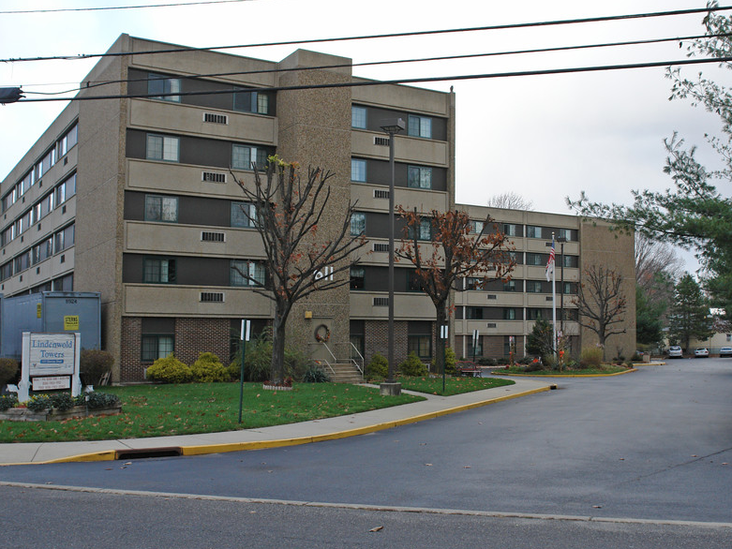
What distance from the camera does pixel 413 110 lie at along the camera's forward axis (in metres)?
39.9

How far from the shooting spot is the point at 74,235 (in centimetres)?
3928

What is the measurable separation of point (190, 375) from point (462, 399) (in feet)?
41.3

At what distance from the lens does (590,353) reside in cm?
4858

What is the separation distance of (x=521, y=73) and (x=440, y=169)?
28.4 meters

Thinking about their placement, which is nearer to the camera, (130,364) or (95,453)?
(95,453)

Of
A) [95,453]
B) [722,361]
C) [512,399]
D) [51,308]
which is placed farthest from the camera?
[722,361]

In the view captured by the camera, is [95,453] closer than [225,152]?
Yes

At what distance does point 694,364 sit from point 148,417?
183 feet

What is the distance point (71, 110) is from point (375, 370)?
2175cm

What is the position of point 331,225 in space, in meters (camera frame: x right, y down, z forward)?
(-1.65, -2.35, 35.85)

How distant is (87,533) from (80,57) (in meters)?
9.35

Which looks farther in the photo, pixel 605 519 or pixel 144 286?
pixel 144 286

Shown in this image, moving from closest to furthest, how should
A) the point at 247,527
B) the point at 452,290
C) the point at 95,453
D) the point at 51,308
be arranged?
the point at 247,527 → the point at 95,453 → the point at 51,308 → the point at 452,290

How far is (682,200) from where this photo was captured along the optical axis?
729 inches

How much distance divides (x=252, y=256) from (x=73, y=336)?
17.3 m

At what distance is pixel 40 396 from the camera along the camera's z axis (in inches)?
697

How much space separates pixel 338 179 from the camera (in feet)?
118

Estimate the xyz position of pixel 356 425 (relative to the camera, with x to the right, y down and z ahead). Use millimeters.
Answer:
(-224, 3639, 18034)

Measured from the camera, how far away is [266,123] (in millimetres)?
36164

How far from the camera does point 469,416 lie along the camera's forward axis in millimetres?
21133

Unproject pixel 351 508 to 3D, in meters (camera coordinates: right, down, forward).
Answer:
(-0.17, 2.87, 9.22)

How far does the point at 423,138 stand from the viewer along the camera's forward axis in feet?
132
